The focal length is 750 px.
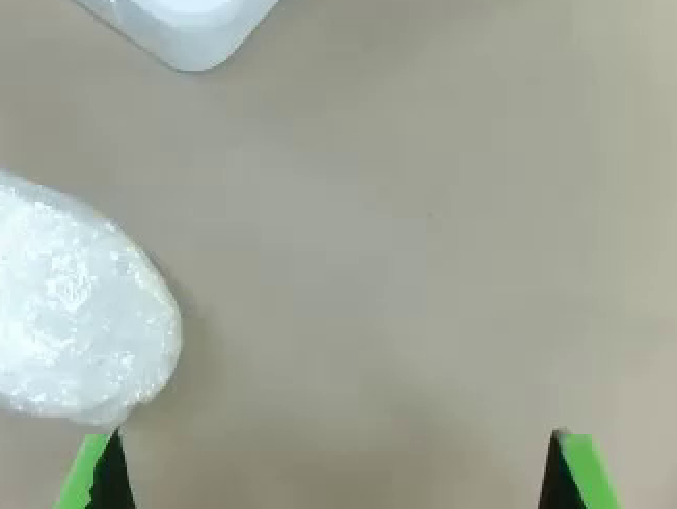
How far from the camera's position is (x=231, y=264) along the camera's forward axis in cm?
25.4

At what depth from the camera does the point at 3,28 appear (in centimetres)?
25.3

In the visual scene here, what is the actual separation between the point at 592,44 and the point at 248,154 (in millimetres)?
148

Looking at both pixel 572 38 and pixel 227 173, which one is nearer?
pixel 227 173

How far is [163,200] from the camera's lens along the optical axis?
253 mm

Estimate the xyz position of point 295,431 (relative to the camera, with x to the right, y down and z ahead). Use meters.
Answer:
(-0.014, 0.060, 0.250)

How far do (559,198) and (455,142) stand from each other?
0.045m

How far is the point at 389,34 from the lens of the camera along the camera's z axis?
276 millimetres

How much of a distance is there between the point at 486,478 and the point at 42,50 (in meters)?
0.223

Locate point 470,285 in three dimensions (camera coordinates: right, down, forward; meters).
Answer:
(0.047, 0.011, 0.266)

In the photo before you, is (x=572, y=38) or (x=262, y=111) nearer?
(x=262, y=111)

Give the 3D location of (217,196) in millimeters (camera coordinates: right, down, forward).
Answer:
(-42, -20, 257)

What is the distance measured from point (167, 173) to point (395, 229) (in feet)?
0.269

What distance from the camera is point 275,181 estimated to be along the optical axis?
261 mm

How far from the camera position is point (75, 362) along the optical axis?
170mm

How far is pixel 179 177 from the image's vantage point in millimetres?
256

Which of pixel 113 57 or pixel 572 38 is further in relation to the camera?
pixel 572 38

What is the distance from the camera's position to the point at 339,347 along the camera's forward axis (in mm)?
256

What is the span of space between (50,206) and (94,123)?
3.42 inches

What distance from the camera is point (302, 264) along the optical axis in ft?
0.846
